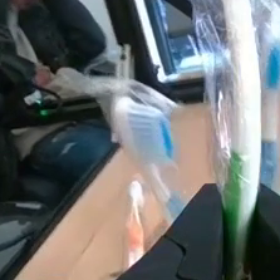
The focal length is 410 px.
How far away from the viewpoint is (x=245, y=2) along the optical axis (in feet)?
0.290

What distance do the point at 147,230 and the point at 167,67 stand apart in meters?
0.386

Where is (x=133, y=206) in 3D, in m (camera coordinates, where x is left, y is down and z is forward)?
(0.005, 0.065, 0.403)

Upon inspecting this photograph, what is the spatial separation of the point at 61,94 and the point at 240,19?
0.696m

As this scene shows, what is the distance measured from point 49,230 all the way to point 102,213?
0.053m

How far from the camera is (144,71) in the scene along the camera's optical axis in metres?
0.636

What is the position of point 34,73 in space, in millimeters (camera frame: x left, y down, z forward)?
(184, -119, 754)

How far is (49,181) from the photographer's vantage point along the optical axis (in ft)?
4.152

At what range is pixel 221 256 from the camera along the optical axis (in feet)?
0.236

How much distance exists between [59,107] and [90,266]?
0.443 m

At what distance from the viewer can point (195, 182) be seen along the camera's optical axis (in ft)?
1.358

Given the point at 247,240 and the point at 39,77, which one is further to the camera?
the point at 39,77

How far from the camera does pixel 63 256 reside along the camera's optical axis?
0.369 meters

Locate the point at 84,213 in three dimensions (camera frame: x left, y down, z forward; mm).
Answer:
(54, 75, 425)

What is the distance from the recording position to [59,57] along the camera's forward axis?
5.003 ft

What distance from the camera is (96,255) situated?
35.6cm

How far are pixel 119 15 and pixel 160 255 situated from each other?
57.4 centimetres

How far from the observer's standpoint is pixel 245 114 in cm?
8.7

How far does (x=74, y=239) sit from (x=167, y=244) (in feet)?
1.088
